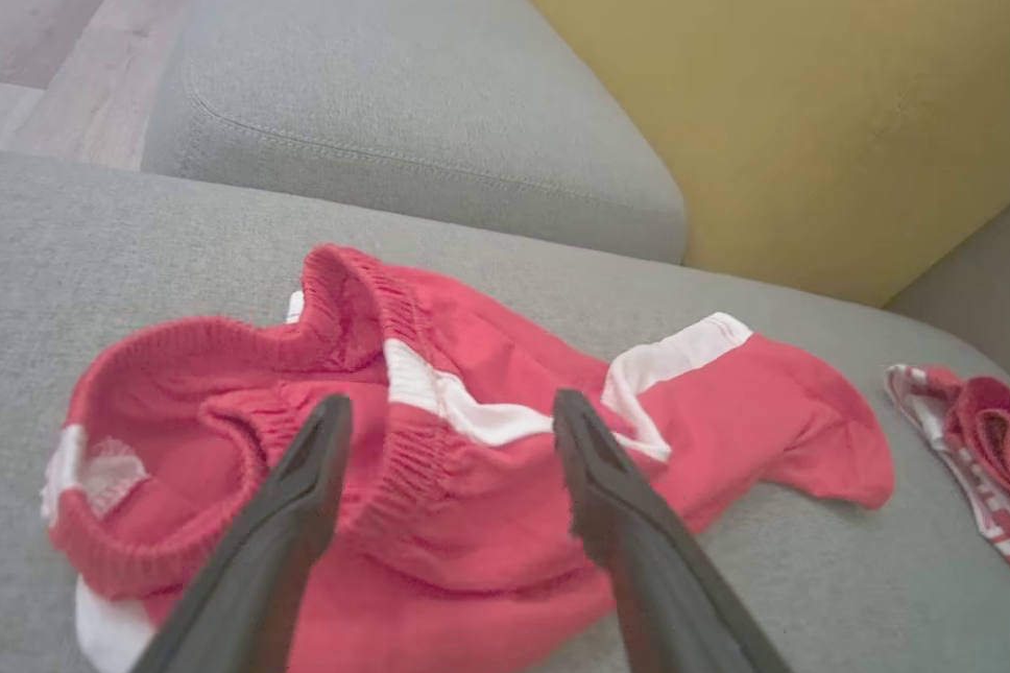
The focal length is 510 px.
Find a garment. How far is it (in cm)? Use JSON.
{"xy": [721, 404], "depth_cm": 23.9}
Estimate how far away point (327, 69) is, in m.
0.443
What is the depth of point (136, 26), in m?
1.099
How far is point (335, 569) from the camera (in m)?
0.131
